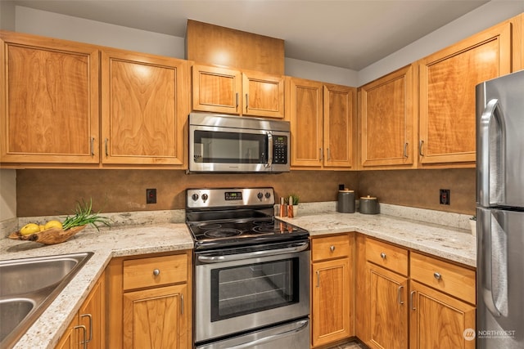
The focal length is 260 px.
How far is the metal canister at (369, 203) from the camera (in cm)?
253.9
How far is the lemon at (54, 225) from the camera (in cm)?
150.3
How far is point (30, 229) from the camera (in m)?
1.452
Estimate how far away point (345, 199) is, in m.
2.600
